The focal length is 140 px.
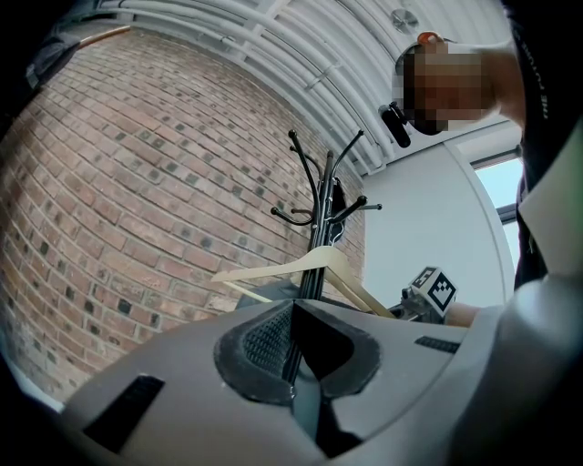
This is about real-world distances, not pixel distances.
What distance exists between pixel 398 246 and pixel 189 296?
137.4cm

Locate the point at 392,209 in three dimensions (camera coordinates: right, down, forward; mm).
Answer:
(965, -218, 1148)

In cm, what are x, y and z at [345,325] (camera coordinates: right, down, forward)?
(3.0, 5.3, 6.6)

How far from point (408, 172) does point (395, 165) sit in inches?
8.27

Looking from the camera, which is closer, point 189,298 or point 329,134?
point 189,298

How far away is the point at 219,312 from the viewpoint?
39.5 cm

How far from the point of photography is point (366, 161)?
1.241 metres

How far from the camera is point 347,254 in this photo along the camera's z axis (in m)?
0.965

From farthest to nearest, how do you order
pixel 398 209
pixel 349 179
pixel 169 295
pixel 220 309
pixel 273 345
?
1. pixel 349 179
2. pixel 398 209
3. pixel 220 309
4. pixel 169 295
5. pixel 273 345

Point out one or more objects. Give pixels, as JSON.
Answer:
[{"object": "hanger", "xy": [314, 265]}]

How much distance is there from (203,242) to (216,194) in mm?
186

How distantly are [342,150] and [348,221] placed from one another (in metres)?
0.807

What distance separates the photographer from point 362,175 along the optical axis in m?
1.588

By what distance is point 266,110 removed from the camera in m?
0.734

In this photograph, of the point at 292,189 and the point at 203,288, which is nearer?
the point at 203,288

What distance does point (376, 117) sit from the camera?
1.079 meters

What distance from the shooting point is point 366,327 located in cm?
6.0

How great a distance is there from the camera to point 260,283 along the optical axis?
51.5 centimetres
